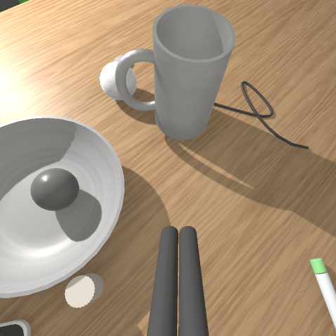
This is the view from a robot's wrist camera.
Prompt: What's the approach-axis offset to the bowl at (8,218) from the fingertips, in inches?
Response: 2.3 in from the fingertips.

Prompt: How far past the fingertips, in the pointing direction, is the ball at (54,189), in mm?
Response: Looks like 46 mm.

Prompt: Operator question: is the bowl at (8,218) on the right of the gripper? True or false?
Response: False

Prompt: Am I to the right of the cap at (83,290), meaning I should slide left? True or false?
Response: True

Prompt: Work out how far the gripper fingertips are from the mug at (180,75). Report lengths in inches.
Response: The mug at (180,75) is 4.8 in away.

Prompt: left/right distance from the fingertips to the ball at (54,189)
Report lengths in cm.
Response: 10.6 cm to the left, more or less.

